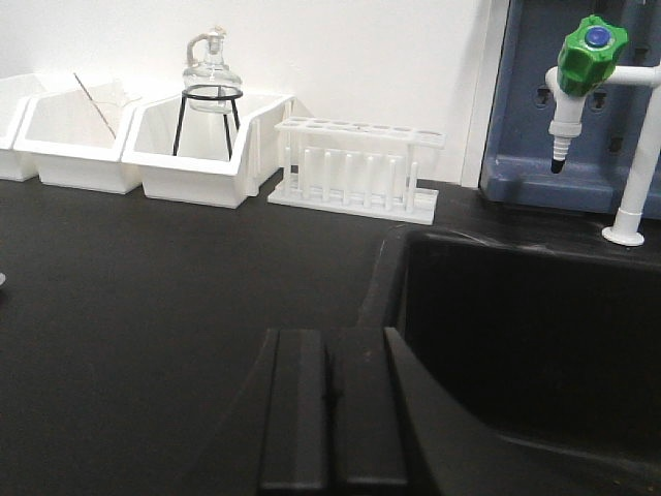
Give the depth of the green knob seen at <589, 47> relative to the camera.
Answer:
About 43.9 cm from the camera.
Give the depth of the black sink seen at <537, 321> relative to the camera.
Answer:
About 65.9 cm from the camera.
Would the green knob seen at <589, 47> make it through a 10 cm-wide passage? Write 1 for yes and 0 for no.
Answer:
1
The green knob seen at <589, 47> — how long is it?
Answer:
It's 7.3 cm long.
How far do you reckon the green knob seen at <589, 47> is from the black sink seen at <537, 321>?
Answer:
About 35.4 cm.
